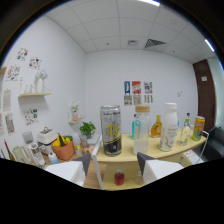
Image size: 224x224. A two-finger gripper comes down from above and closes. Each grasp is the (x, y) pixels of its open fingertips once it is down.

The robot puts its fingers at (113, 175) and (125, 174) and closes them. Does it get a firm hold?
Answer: Yes

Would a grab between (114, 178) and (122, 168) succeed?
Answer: Yes

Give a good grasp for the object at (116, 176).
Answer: [[111, 174], [127, 173]]

